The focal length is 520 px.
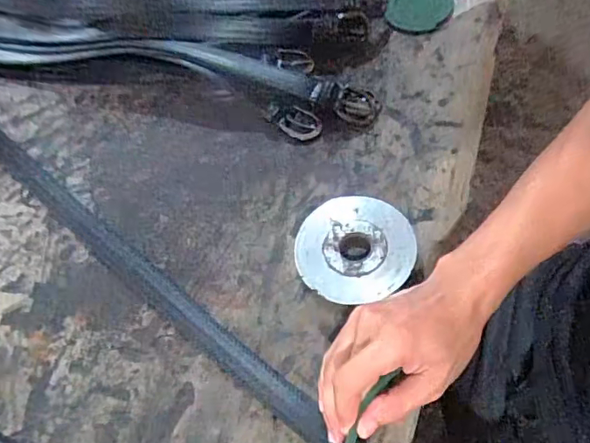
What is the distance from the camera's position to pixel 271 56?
0.541m

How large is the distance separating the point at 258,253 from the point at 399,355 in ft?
0.593

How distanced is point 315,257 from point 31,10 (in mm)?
458

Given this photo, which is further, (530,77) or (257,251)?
(530,77)

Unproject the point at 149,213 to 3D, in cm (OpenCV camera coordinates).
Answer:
(-12.9, -0.6, 48.4)

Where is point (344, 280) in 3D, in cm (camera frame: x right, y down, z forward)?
(3.9, 4.6, 39.4)

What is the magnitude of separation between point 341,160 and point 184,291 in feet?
0.593

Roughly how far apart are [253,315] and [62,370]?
0.494 feet

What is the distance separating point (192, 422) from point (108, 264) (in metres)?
0.159

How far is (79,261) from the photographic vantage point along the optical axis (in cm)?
46.7

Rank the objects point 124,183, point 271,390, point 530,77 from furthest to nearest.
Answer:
point 530,77
point 124,183
point 271,390

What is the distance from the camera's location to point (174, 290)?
439 mm

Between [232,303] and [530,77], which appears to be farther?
[530,77]

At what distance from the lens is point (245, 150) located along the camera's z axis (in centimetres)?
50.4

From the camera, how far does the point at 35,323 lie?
443mm

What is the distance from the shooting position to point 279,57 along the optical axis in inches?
21.42

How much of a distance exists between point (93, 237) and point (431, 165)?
0.306 metres

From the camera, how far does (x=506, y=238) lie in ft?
1.118

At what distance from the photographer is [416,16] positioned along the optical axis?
22.19 inches

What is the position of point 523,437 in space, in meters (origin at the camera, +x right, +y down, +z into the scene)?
(0.197, 0.187, 0.420)

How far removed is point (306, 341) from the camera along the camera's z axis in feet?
1.304

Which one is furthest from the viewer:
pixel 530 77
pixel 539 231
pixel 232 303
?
pixel 530 77
